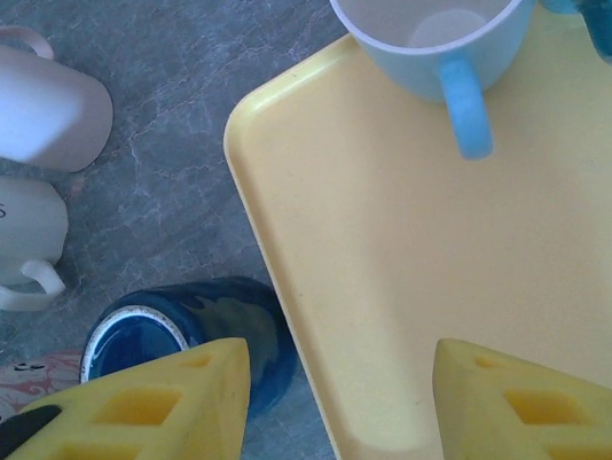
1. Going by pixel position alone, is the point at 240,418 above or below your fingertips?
Below
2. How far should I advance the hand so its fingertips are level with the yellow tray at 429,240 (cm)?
Approx. 15.0 centimetres
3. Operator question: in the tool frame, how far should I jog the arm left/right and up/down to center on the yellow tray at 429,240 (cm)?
5.0 centimetres to the right and 6.5 centimetres down
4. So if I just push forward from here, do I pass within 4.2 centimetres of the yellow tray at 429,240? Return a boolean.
False
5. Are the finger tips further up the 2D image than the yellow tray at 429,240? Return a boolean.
False
